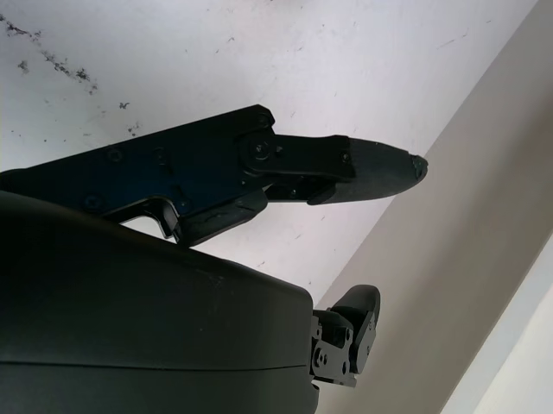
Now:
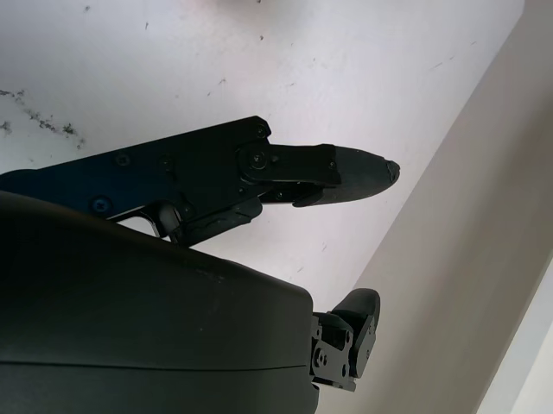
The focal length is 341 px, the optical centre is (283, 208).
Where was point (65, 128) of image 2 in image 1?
[78, 73]
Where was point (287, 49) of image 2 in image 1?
[296, 13]
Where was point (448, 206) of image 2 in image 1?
[450, 188]
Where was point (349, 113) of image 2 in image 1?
[356, 84]
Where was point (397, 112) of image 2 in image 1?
[405, 88]
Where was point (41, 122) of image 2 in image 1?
[56, 65]
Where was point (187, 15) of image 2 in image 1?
out of view
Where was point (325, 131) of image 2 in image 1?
[330, 100]
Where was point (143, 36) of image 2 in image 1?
out of view
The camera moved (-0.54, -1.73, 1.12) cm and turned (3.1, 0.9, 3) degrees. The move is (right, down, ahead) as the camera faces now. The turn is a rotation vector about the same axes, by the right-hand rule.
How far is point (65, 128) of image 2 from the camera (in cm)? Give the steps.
Match in image 1: (78, 73)
Lens distortion: small
With the camera's turn undone = (78, 73) rotated by (-3.1, -0.9, -3) degrees = (68, 104)
Disparity in y = 104 - 128 = -24 px
Pixels from centre = 104 - 208 = -104 px
Depth = (focal length × move down - pixels from centre × move ahead) / disparity = (341 × (-1.73) - (-104) × 1.12) / (-24) = (-589.93 - (-116.48)) / (-24) = -473.45 / (-24) = 19.7 cm
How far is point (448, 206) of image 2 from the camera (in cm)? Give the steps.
Match in image 1: (450, 188)
Lens distortion: small
With the camera's turn undone = (450, 188) rotated by (-3.1, -0.9, -3) degrees = (442, 198)
Disparity in y = 198 - 206 = -8 px, too small to triangulate
Depth by eye ≈ 68.0 cm
